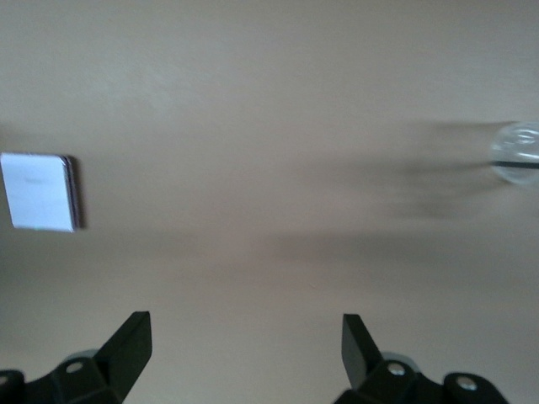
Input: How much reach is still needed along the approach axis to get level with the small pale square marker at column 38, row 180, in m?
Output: 0.199m
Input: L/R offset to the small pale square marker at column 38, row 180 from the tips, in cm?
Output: 24.2cm to the left
